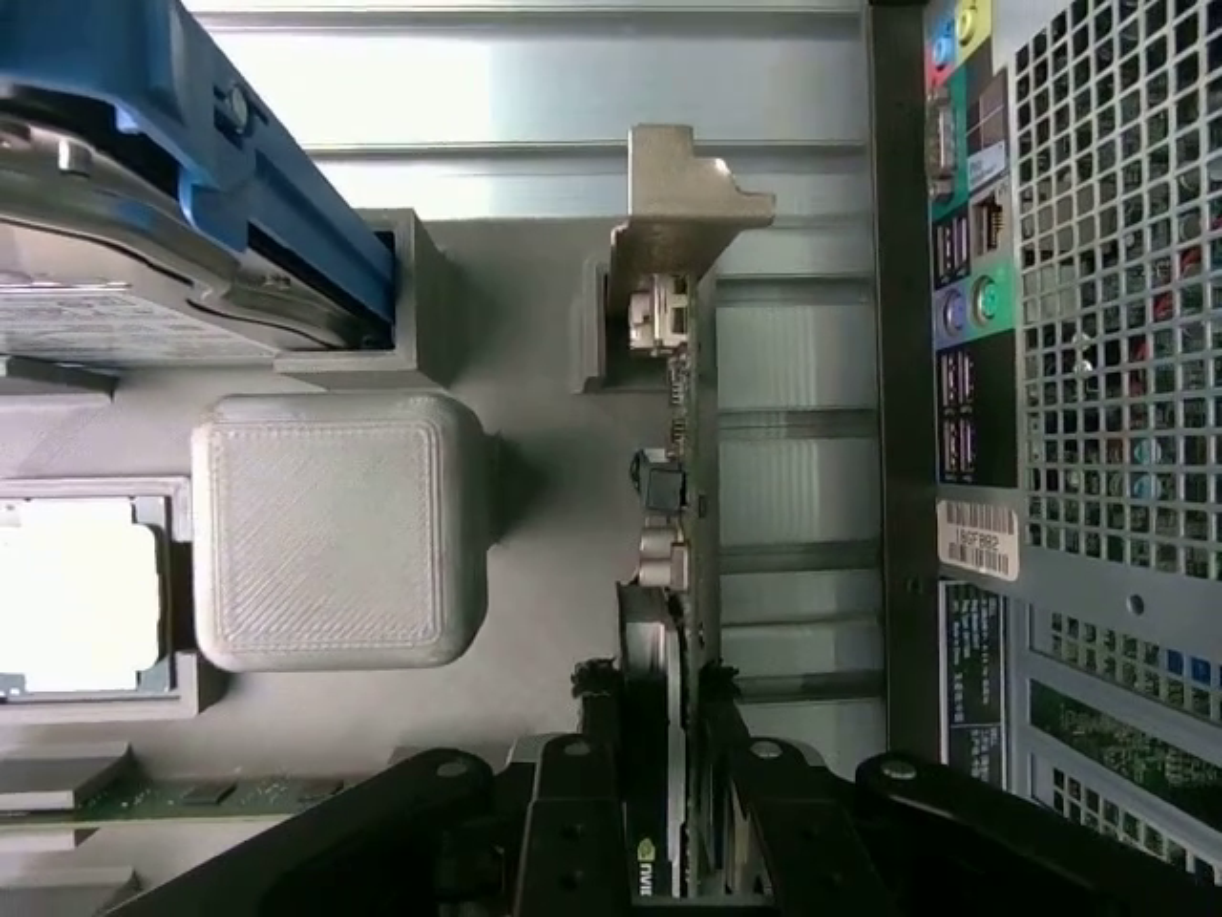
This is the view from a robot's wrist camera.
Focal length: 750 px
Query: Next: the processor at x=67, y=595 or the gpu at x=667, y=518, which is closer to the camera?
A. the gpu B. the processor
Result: A.
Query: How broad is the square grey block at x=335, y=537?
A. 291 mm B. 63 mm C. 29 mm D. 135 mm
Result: C.
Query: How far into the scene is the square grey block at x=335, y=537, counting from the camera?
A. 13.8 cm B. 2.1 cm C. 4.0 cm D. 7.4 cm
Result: D.
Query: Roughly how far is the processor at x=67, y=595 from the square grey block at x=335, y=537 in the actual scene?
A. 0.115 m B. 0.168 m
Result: B.
